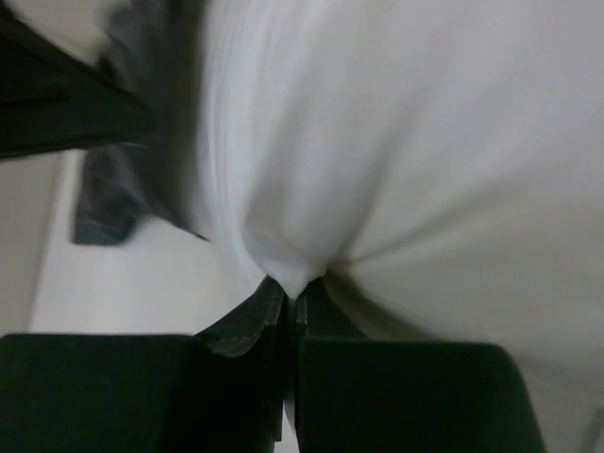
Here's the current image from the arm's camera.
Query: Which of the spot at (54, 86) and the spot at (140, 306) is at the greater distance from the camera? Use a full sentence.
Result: Seen from the camera, of the spot at (54, 86) and the spot at (140, 306) the further one is the spot at (140, 306).
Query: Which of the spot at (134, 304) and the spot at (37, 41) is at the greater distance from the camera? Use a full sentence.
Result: Seen from the camera, of the spot at (134, 304) and the spot at (37, 41) the further one is the spot at (134, 304).
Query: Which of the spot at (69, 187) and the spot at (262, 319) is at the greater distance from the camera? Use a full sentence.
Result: Seen from the camera, of the spot at (69, 187) and the spot at (262, 319) the further one is the spot at (69, 187).
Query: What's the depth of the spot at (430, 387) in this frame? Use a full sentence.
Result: The camera depth at the spot at (430, 387) is 31 mm.
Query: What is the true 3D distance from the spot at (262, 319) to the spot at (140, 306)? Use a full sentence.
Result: distance from the spot at (262, 319) to the spot at (140, 306) is roughly 550 mm
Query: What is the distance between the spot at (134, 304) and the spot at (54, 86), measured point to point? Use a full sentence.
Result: The distance of the spot at (134, 304) from the spot at (54, 86) is about 480 mm.
